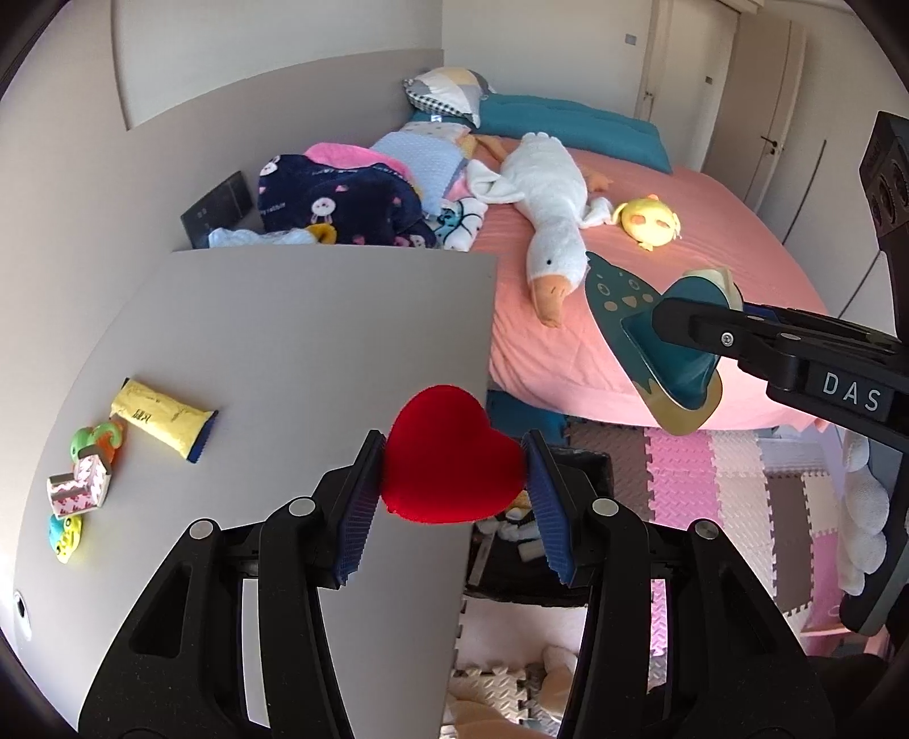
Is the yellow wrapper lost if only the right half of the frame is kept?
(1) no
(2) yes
(2)
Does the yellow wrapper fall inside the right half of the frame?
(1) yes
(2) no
(2)
